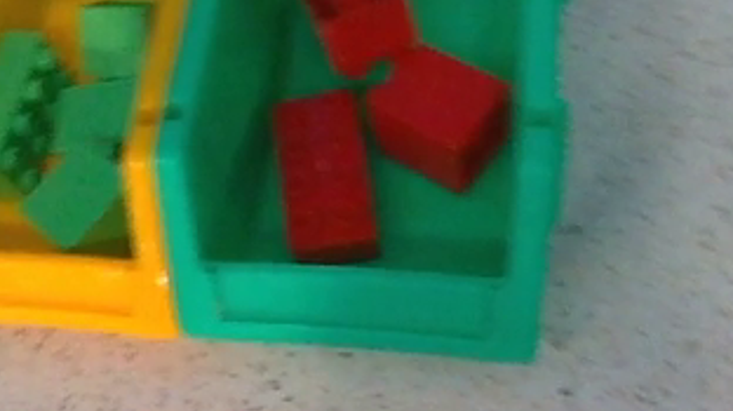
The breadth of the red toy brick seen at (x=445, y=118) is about 0.05m.
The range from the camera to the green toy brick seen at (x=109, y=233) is 0.34m.
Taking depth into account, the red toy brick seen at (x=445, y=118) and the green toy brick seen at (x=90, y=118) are 0.15m apart.
